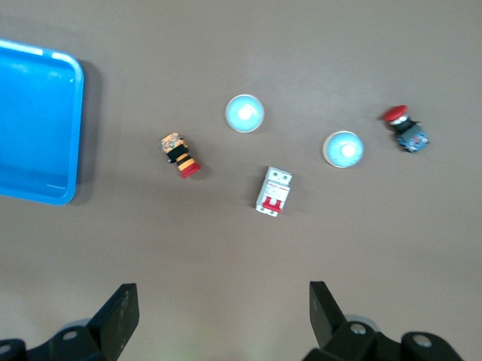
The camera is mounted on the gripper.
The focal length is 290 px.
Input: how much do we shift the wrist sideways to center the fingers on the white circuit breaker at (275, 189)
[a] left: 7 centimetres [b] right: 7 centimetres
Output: b
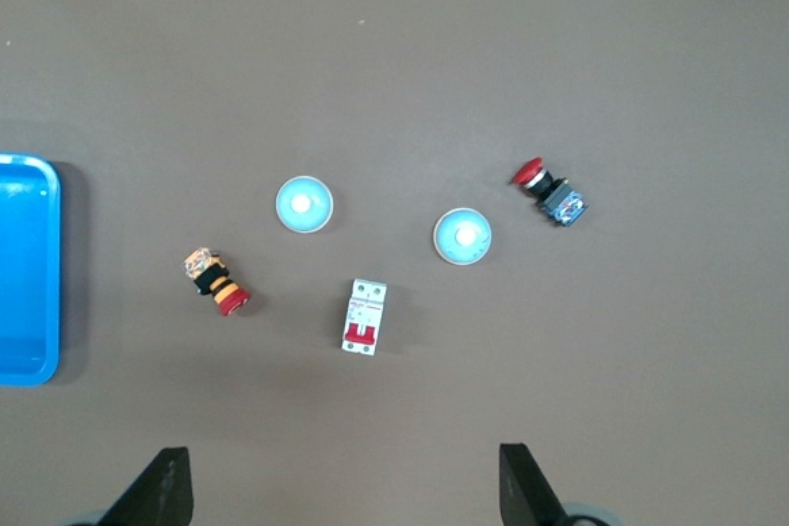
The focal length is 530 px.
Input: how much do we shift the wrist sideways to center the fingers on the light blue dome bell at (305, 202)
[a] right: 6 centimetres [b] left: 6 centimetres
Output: b
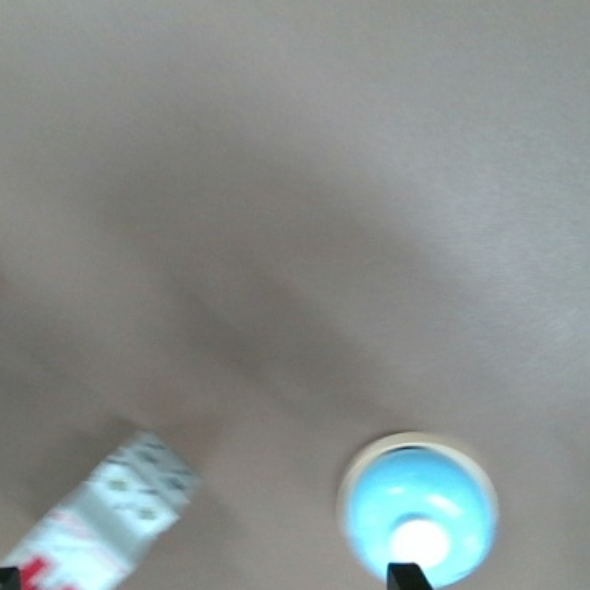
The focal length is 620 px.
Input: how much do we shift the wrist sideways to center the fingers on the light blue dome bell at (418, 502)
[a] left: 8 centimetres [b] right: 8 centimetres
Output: b
